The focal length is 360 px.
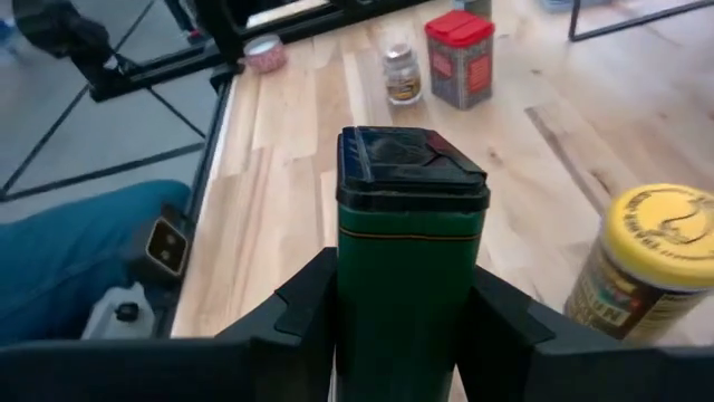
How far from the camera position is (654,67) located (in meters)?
0.37

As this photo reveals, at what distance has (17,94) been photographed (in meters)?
3.05

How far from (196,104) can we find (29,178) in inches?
41.73

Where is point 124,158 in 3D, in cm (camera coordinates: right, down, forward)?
(-126.8, -24.7, 194.2)

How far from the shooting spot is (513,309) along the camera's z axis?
0.07 meters

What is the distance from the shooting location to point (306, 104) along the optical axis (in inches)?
19.15

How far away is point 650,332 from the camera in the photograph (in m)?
0.18

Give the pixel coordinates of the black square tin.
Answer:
(407, 257)

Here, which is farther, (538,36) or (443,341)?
(538,36)

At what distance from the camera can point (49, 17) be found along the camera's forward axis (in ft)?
1.82

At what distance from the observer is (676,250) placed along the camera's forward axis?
0.472 ft

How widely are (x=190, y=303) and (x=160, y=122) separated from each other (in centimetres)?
211.9

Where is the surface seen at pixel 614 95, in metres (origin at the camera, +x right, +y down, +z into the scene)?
(0.254, -0.108, 0.357)

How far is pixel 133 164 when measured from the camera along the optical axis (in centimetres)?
183.0

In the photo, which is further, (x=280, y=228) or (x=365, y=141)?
(x=280, y=228)

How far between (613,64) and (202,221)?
474 millimetres

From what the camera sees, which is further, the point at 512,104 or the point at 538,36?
the point at 538,36

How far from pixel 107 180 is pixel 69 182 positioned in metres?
0.25
